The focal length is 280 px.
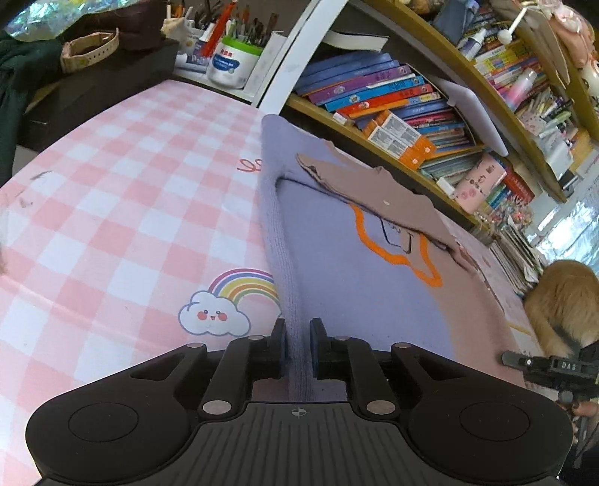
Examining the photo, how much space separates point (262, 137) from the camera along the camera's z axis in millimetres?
353

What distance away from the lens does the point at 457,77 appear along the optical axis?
50.0 centimetres

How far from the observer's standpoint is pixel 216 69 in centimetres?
44.8

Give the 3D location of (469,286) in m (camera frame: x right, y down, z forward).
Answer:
(0.256, 0.044, 0.367)

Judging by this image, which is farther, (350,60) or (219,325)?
(350,60)

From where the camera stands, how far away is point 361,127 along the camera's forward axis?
0.563 meters

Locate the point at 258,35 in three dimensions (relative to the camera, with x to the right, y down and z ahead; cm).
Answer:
(-9.8, -52.7, 50.1)

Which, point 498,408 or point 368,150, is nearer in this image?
point 498,408

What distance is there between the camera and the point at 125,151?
209mm

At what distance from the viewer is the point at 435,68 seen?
0.502 metres

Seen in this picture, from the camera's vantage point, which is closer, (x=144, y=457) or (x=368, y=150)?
(x=144, y=457)

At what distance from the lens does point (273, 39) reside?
16.53 inches

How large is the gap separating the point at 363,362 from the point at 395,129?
566 millimetres

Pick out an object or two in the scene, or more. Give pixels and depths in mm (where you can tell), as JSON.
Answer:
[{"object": "knit sweater", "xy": [337, 254], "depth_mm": 240}, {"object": "table cover", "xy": [112, 224], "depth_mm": 157}, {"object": "pen pot", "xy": [232, 56], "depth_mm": 429}, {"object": "orange furry animal", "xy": [569, 299]}]

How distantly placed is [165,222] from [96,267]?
2.50 inches

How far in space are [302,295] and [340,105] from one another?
50.6cm

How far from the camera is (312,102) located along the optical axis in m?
0.532

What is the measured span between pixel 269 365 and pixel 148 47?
46.8 cm
